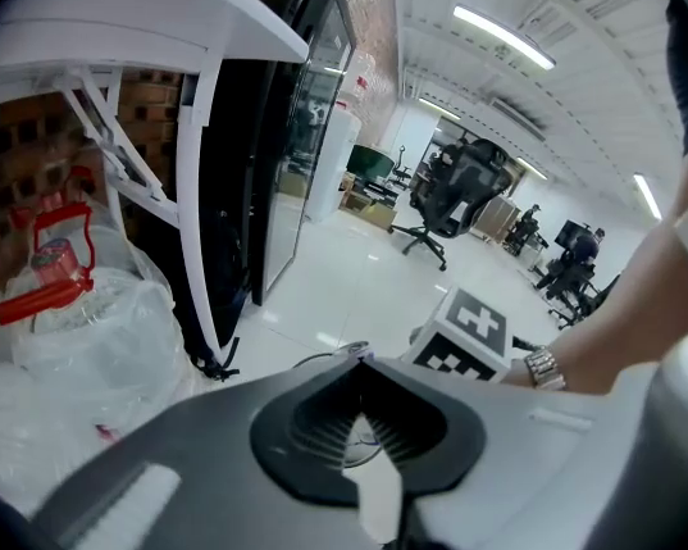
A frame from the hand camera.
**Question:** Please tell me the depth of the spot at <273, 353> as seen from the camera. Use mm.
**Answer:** 625 millimeters

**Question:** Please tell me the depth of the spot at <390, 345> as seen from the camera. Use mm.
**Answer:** 812 millimeters

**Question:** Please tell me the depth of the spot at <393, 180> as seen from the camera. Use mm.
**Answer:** 4657 millimeters

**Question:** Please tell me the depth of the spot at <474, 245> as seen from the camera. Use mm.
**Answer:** 2923 millimeters

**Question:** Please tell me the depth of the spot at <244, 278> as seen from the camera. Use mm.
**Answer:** 609 millimeters

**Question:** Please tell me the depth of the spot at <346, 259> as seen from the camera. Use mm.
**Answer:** 1226 millimeters

